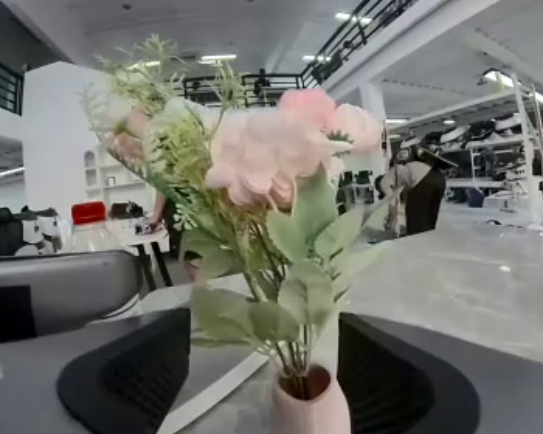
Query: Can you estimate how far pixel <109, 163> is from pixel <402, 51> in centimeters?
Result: 438
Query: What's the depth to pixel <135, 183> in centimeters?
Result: 324
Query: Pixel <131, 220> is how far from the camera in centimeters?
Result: 294
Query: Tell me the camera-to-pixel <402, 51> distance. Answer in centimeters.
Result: 231
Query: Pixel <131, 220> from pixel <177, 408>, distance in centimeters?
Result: 331
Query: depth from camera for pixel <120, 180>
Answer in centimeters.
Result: 316
